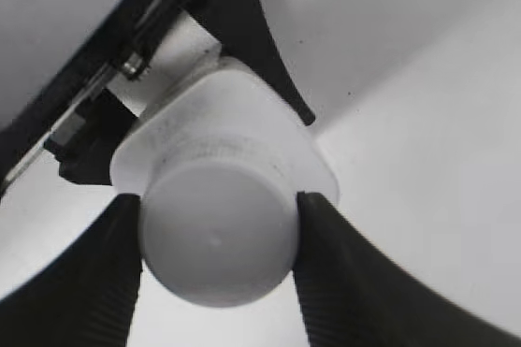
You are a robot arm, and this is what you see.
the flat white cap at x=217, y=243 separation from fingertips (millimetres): 17
